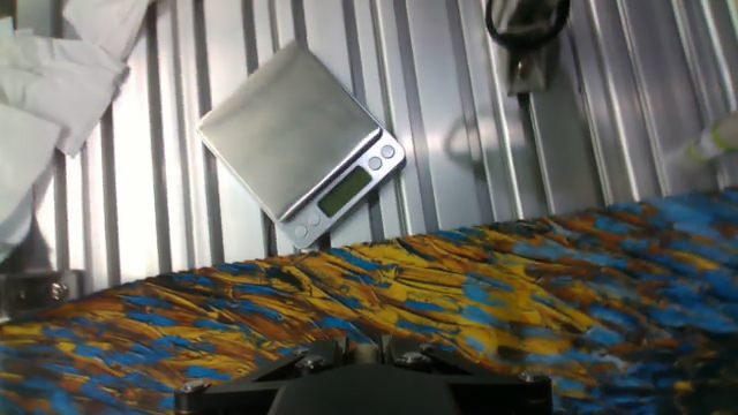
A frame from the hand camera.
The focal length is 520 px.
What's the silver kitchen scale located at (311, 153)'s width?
12.1 cm
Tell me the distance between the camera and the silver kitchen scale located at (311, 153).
37.0 cm
